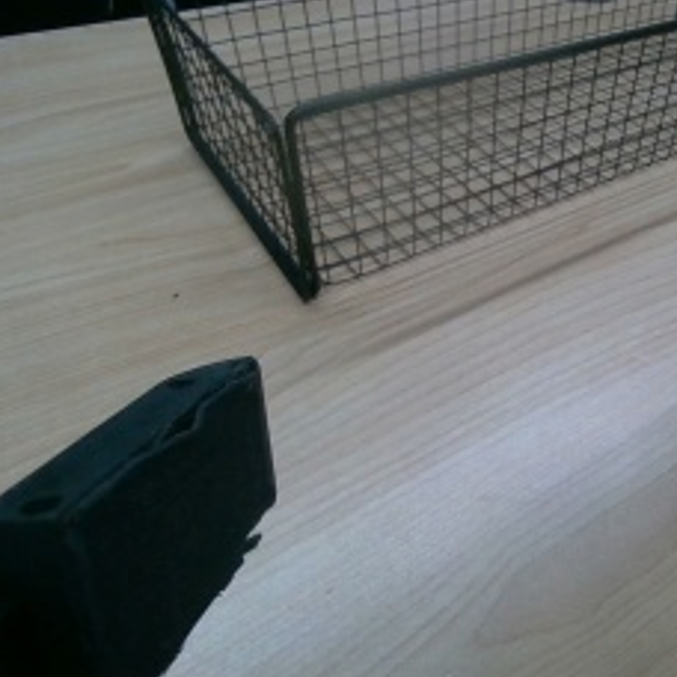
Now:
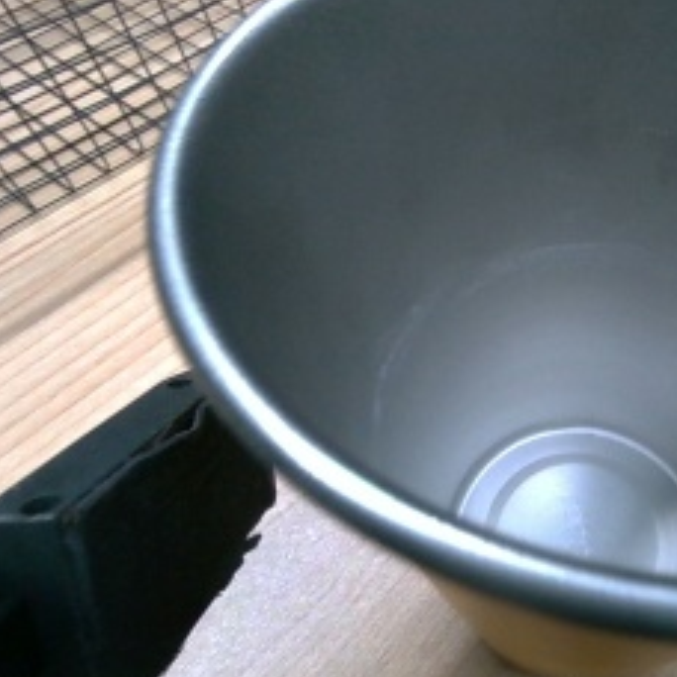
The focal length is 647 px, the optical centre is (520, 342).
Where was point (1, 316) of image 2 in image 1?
[416, 314]
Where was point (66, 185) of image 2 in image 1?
[454, 231]
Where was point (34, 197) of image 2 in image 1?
[430, 235]
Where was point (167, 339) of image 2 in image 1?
[534, 359]
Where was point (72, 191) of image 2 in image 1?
[459, 237]
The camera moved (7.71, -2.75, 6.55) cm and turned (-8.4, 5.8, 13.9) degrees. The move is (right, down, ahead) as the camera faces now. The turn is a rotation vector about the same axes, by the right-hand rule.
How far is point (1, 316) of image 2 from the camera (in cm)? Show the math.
Same point in image 1: (416, 314)
Lens distortion: small
Without the rotation = (416, 314) rotated by (8.4, -5.8, -13.9) degrees = (330, 252)
Shift in x = 330 - 1 = 329 px
Pixels from centre = 330 - 520 = -190 px
Depth = (focal length · move right - pixels from centre · move ahead) / shift = (647 · 7.71 - (-190) · 6.55) / 329 = (4988.37 - (-1244.5)) / 329 = 6232.87 / 329 = 18.9 cm
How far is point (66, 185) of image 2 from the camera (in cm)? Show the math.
Same point in image 1: (454, 231)
Lens distortion: small
Without the rotation = (454, 231) rotated by (8.4, -5.8, -13.9) degrees = (346, 157)
Shift in x = 346 - 66 = 280 px
Pixels from centre = 346 - 520 = -174 px
Depth = (focal length · move right - pixels from centre · move ahead) / shift = (647 · 7.71 - (-174) · 6.55) / 280 = (4988.37 - (-1139.7)) / 280 = 6128.07 / 280 = 21.9 cm
